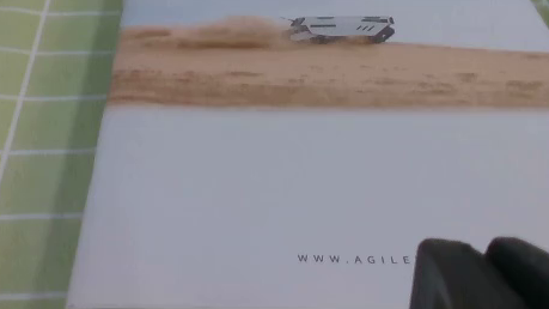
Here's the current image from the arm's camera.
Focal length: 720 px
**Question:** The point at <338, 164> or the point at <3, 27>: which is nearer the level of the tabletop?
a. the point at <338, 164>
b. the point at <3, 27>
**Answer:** b

